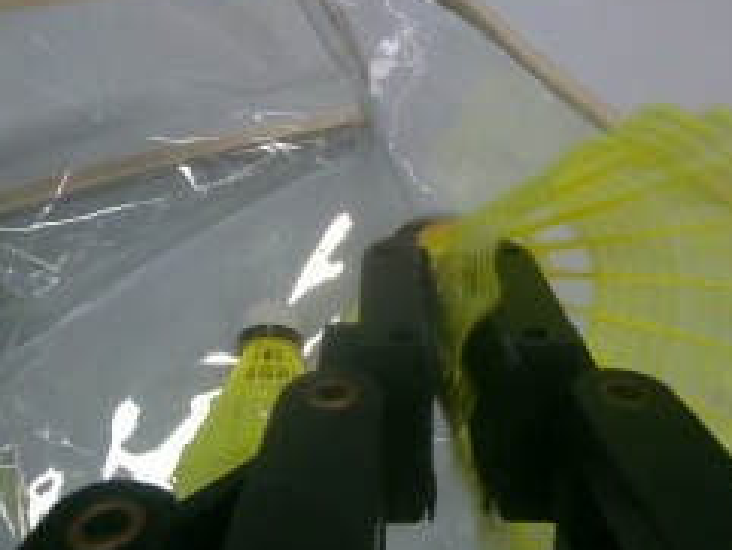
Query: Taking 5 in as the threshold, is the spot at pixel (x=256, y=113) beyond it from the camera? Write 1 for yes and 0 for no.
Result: 1
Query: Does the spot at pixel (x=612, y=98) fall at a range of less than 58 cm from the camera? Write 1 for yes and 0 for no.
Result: 1
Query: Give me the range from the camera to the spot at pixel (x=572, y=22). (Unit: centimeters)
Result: Estimated at 40.8 cm.
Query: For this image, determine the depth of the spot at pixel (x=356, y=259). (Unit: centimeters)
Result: Maybe 31.3 cm.
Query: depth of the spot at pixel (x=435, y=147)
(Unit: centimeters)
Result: The spot at pixel (x=435, y=147) sits about 35.0 cm away.
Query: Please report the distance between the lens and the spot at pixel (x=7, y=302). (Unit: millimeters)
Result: It's roughly 268 mm from the lens.
